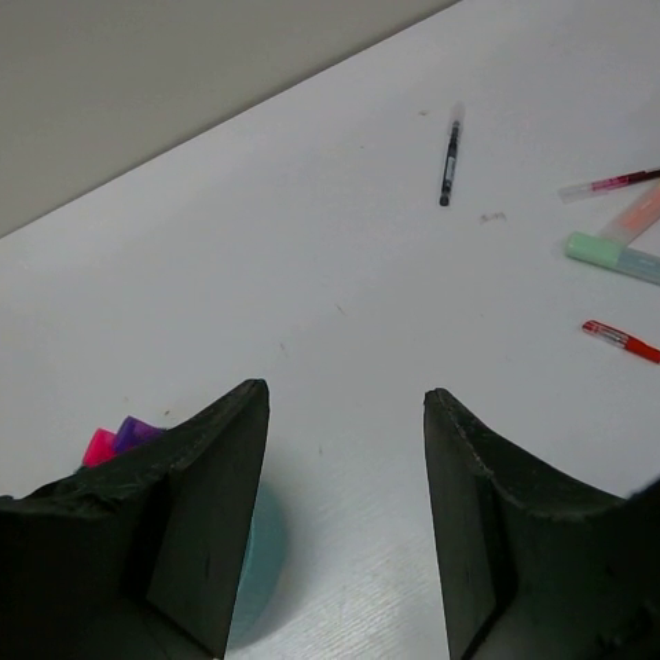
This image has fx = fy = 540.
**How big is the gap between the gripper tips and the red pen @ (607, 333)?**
36.8 cm

